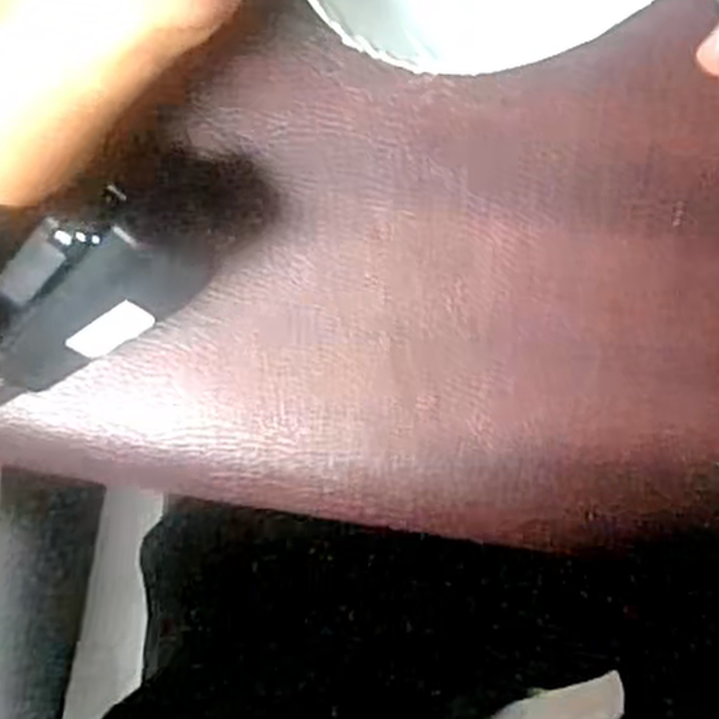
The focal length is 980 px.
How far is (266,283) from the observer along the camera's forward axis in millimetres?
330

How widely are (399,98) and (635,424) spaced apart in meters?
0.134

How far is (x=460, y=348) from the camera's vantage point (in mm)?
326

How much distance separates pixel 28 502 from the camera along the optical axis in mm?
460

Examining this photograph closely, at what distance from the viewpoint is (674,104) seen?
31.1cm

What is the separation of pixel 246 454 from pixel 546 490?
0.325 ft

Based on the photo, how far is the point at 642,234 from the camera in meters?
0.318

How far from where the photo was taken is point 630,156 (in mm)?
316

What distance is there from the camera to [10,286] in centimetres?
27.4

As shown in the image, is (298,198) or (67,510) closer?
(298,198)

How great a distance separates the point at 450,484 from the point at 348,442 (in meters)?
0.036

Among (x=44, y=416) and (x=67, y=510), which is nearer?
(x=44, y=416)

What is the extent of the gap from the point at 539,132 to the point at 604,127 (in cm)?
2.2

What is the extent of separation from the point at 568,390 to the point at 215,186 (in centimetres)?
13.4

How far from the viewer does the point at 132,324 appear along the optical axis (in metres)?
0.285

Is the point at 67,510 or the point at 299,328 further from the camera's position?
the point at 67,510

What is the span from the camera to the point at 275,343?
0.331 metres

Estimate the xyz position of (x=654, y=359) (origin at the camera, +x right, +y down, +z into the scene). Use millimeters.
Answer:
(98, 0, 324)

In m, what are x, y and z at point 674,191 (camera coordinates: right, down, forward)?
(0.105, -0.055, 0.315)

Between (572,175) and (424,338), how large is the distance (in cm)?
7.3

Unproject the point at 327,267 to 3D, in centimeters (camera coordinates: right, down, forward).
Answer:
(-1.0, -3.1, 32.8)
